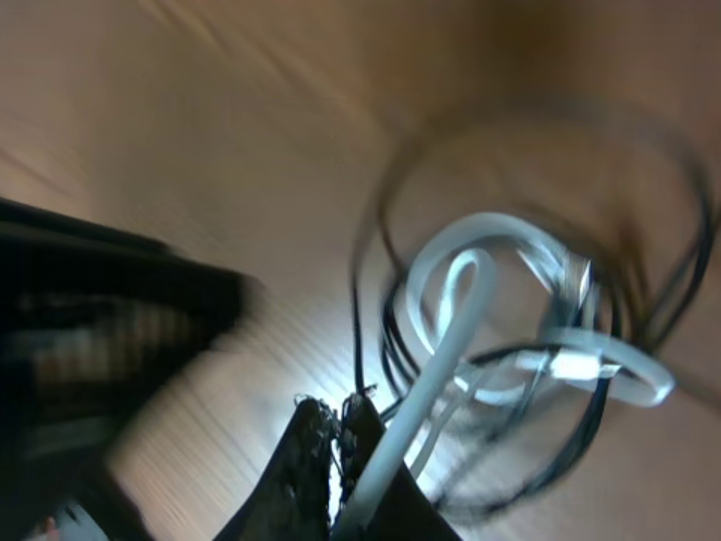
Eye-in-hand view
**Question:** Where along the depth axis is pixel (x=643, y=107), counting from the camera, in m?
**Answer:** The camera is 0.272 m from pixel (x=643, y=107).

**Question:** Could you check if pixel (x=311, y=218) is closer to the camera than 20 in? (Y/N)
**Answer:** Y

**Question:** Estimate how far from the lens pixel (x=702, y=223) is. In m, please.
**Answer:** It's roughly 0.263 m from the lens.

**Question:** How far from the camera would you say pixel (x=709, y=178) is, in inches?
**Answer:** Estimated at 10.3 in.

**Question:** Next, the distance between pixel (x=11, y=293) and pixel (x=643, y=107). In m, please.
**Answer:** Estimated: 0.301 m.

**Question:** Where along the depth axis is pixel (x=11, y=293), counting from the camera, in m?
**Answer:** Estimated at 0.097 m.

